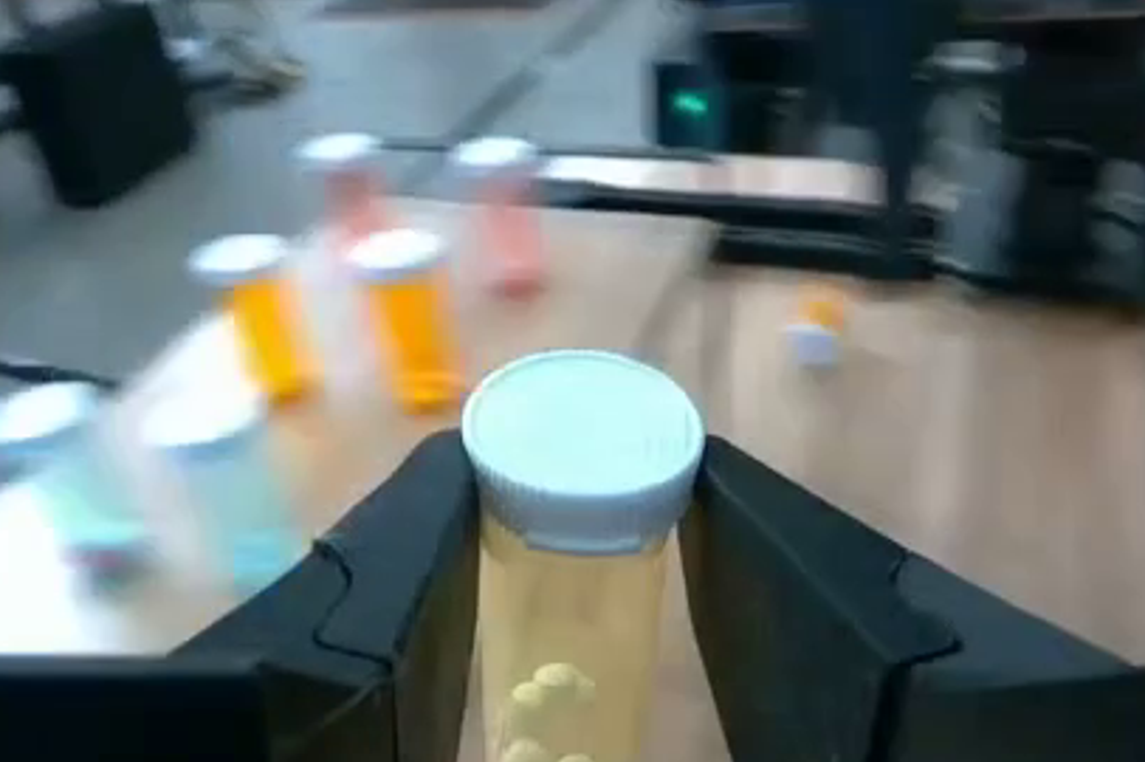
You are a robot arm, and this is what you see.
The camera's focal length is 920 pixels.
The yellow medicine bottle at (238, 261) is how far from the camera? The yellow medicine bottle at (238, 261) has a depth from the camera of 31.8 cm.
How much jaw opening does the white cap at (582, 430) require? In reality, the white cap at (582, 430) is 2.4 cm wide.
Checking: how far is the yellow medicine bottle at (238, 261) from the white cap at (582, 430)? The real-world distance between the yellow medicine bottle at (238, 261) and the white cap at (582, 430) is approximately 24.3 cm.
